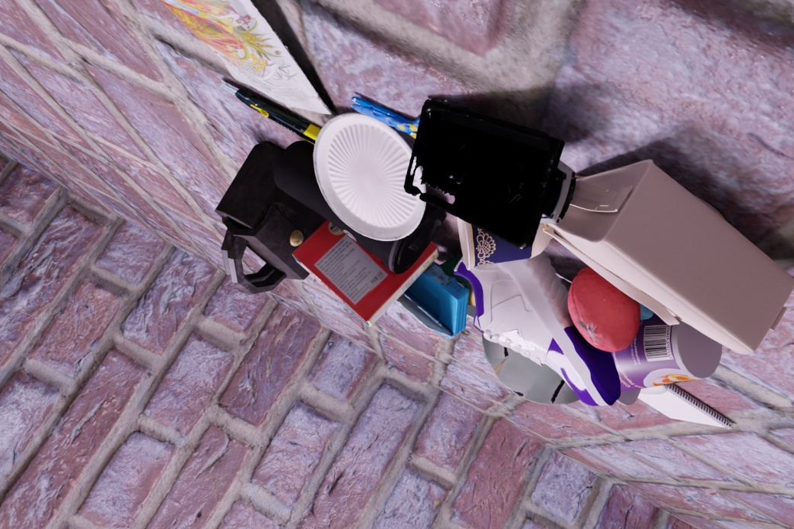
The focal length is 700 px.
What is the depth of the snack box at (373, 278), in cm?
96.7
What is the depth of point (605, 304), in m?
0.718
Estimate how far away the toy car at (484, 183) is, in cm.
62.6
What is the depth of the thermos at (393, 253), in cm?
91.6
